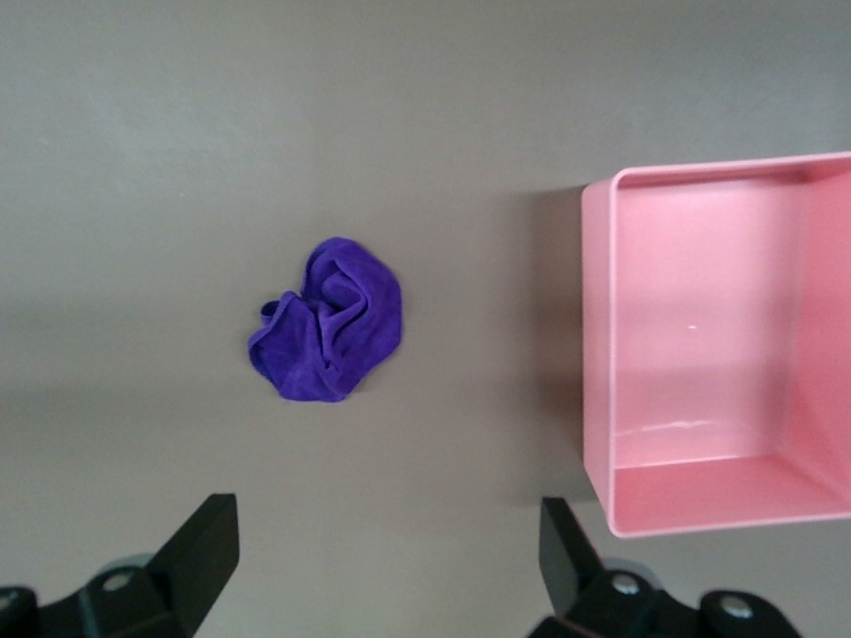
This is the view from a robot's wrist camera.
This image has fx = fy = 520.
Give the two-axis move, ignoring depth, that centers the gripper on the cloth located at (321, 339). Tell me briefly. 86 mm left and 6 mm up, roughly.
How much reach is still needed along the approach axis to get level with the cloth? Tell me briefly. 318 mm along the approach axis.
